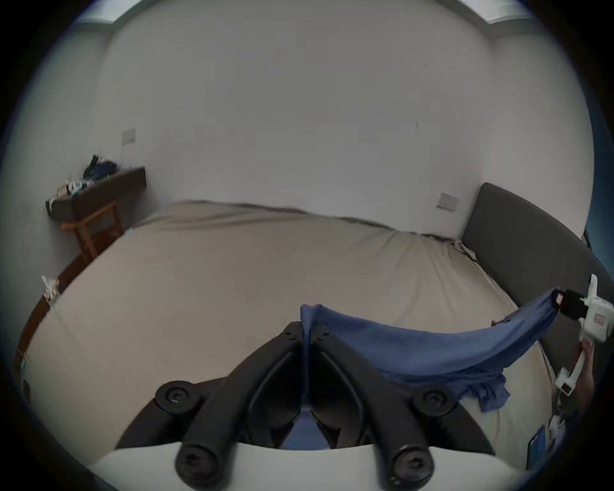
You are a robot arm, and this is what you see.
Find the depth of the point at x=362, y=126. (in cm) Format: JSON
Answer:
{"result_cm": 76.0}
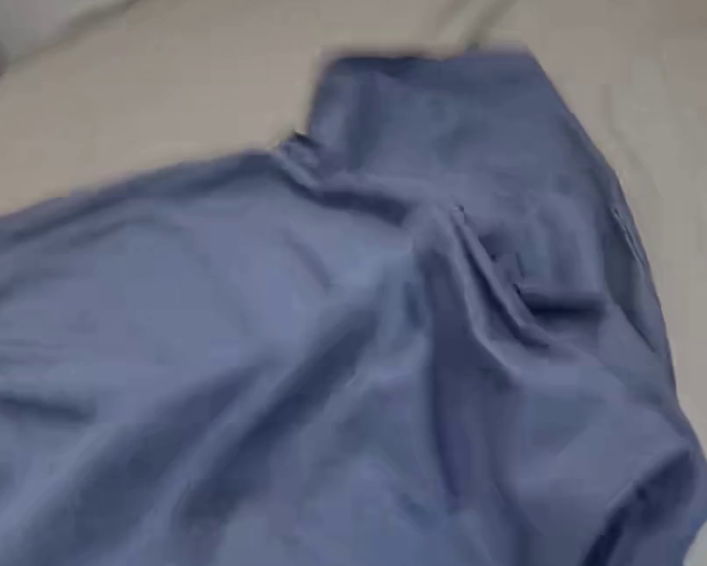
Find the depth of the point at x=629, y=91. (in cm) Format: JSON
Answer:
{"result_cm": 32.8}
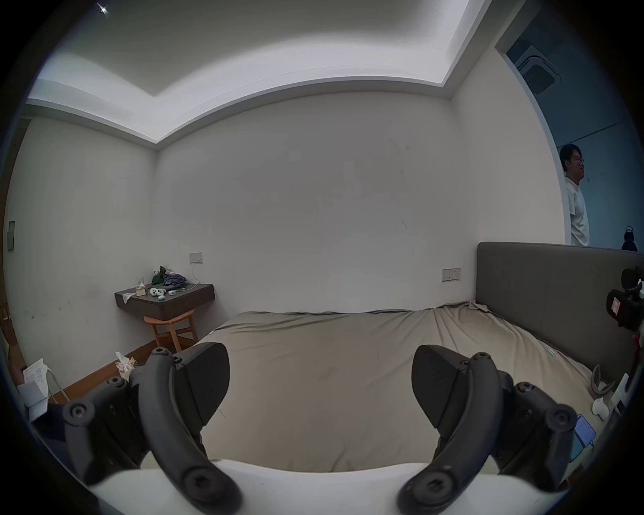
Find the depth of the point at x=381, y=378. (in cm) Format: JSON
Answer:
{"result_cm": 64.9}
